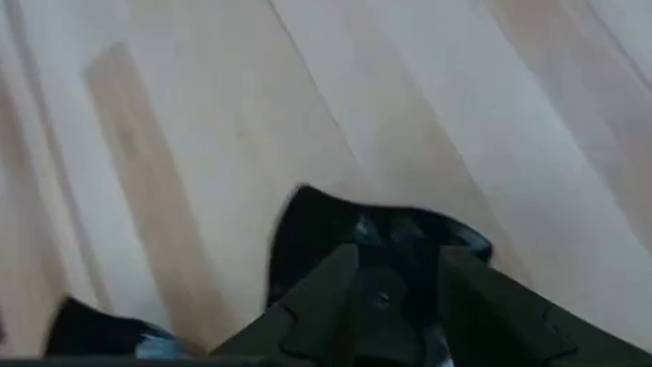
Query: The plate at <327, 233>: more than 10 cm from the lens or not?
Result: yes
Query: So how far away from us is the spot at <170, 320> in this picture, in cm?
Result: 25.0 cm
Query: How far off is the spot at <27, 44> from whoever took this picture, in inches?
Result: 12.7 in
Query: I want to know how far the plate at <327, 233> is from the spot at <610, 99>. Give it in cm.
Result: 13.0 cm
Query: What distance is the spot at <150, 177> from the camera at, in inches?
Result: 10.6 in
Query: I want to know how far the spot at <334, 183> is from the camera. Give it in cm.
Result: 22.5 cm
